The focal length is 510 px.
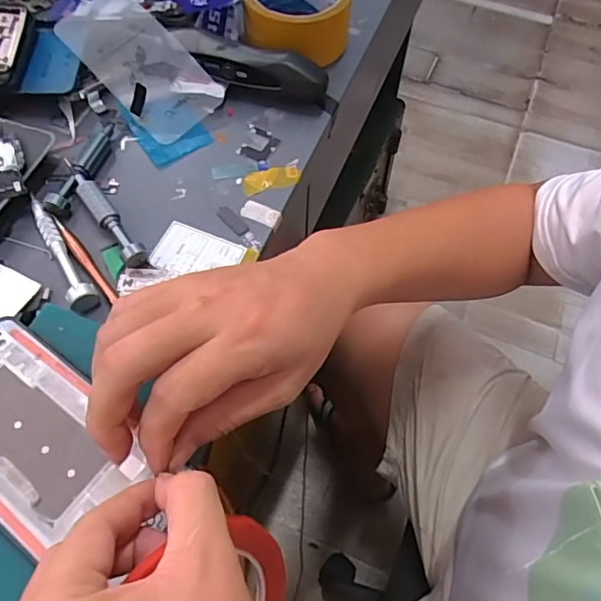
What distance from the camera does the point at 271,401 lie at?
27.2 cm

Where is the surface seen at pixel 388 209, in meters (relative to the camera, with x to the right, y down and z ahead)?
(0.220, -0.230, 1.244)

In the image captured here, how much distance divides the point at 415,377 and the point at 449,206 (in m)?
0.220

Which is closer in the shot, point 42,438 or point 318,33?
point 42,438

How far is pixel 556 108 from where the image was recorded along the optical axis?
142.4 cm

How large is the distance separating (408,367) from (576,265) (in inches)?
8.88

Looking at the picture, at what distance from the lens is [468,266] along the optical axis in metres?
0.378

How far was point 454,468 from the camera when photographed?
20.75 inches

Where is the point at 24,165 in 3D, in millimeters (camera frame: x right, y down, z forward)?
(-199, -98, 367)

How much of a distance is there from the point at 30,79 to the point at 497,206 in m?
0.391

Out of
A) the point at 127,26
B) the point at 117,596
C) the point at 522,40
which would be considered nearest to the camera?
the point at 117,596

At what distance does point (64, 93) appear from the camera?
1.314 feet

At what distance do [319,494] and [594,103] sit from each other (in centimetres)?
133.9

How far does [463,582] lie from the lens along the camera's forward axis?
0.368m

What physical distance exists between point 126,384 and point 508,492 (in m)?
0.261

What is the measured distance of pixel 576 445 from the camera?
10.87 inches

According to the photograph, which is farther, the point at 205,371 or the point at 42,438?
the point at 42,438

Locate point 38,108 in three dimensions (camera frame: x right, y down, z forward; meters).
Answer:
(-0.213, -0.157, 0.412)

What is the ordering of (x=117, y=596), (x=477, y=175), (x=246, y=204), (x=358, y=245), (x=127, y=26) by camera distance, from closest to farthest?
(x=117, y=596), (x=358, y=245), (x=246, y=204), (x=127, y=26), (x=477, y=175)

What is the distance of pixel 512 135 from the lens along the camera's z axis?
1379mm

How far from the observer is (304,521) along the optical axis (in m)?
0.954

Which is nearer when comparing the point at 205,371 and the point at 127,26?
the point at 205,371

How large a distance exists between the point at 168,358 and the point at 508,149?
1362 millimetres
